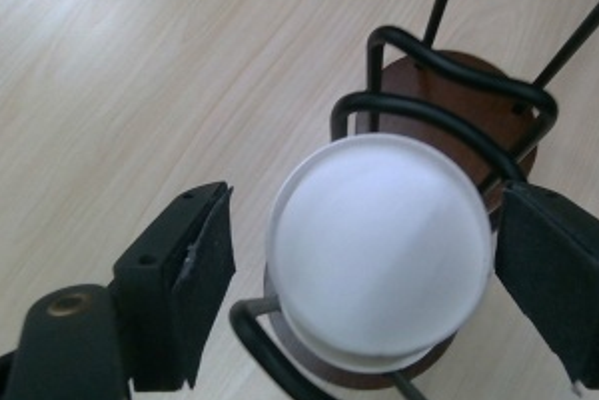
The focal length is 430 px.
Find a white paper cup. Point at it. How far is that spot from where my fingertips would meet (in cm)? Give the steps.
Where the fingertips would meet: at (360, 211), depth ≈ 11.4 cm
White paper cup: at (380, 233), depth ≈ 8.7 cm
Ahead = object depth - fingertip depth = 8.7 - 11.4 = -2.7 cm
Right of the fingertips ≈ 0.2 cm
Down from the fingertips ≈ 0.3 cm
Distance = √(ahead² + right² + down²) = √((-2.7)² + 0.2² + 0.3²) = 2.7 cm
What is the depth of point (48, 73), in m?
0.293
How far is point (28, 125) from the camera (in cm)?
28.1
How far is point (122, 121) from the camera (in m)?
0.279
